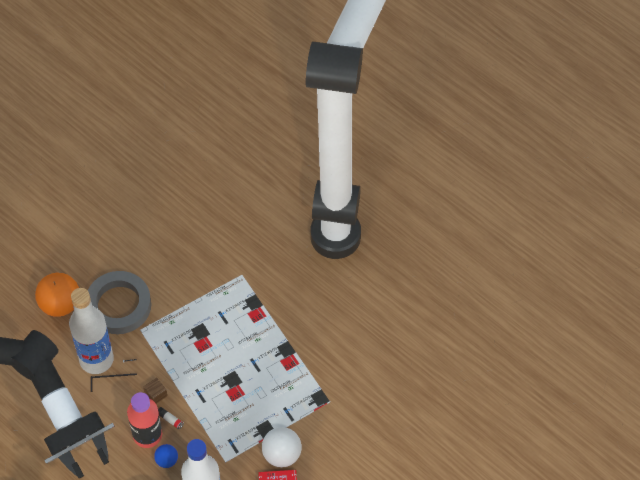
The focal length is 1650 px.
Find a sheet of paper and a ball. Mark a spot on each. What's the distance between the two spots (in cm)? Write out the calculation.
Sheet of paper: pixel (234, 367), depth ≈ 288.5 cm
Ball: pixel (281, 447), depth ≈ 274.0 cm
Offset across the image ≈ 14.8 cm
Depth offset = 288.5 - 274.0 = 14.5 cm
Distance = √(offset across the image² + depth offset²) = √(14.8² + 14.5²) = 20.7 cm
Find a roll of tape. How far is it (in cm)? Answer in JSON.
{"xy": [125, 282], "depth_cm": 294.8}
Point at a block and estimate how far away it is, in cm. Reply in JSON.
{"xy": [155, 390], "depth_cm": 283.1}
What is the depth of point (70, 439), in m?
2.59
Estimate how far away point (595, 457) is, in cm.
280.1
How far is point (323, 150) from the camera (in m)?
2.69
